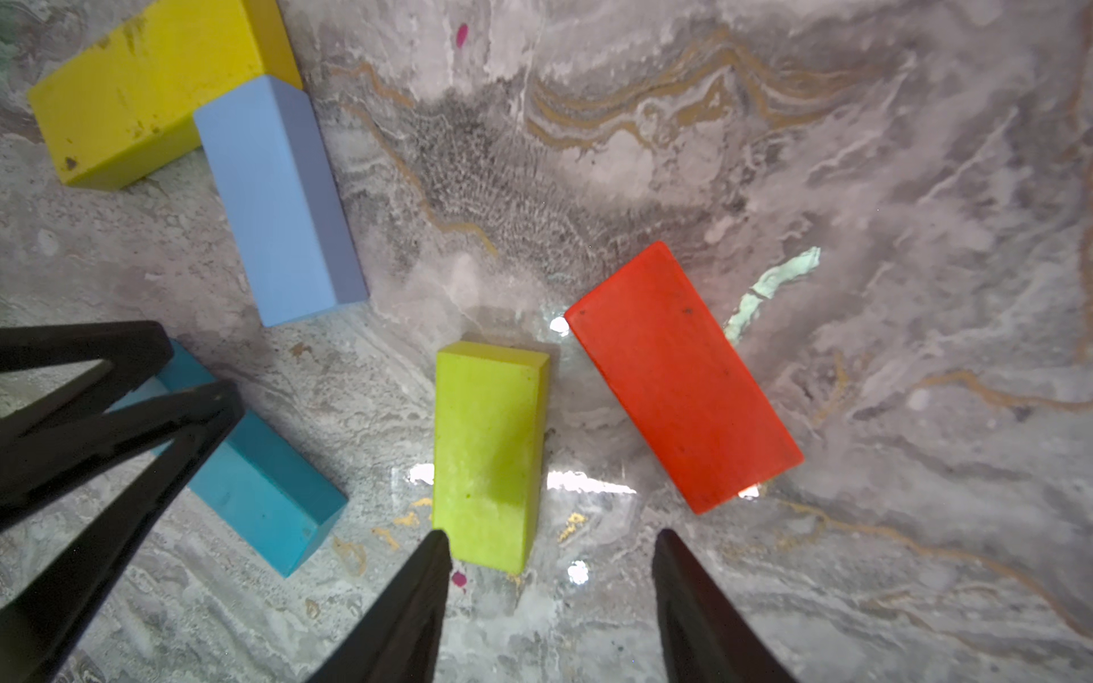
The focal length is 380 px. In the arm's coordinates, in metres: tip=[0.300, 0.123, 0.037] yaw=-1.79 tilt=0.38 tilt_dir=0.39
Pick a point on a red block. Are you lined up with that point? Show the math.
Red block: at (681, 379)
Where the gripper would land: (568, 491)
Gap right in the picture: about 0.030 m
Gap up in the picture: about 0.040 m
Picture right, in the arm's axes = (cos(yaw), sin(yaw)) = (cos(-1.79), sin(-1.79)) = (-0.217, -0.976)
Picture up, in the arm's axes = (-sin(yaw), cos(yaw)) = (0.976, -0.217)
Move = gap right * picture right + gap up * picture up = 0.030 * (-0.217, -0.976) + 0.040 * (0.976, -0.217) = (0.033, -0.038) m
Target = tip + move = (0.300, 0.123) + (0.033, -0.038) = (0.333, 0.085) m
Distance to move = sqrt(0.033^2 + (-0.038)^2) = 0.050 m
Lined up (within 0.02 m)? 0.050 >= 0.02, so no
